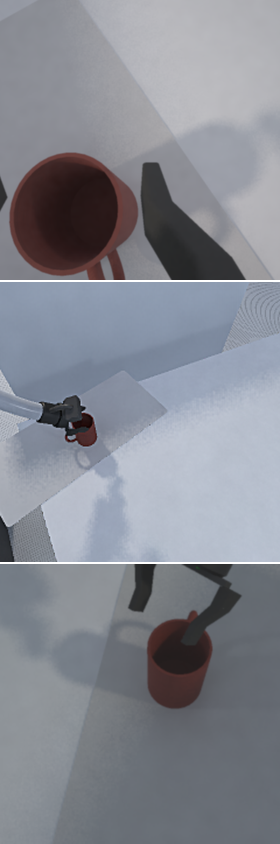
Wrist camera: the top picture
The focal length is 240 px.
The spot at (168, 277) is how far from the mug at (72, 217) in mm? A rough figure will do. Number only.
110
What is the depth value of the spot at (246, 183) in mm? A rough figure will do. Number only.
248
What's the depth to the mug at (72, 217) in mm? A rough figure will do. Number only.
245
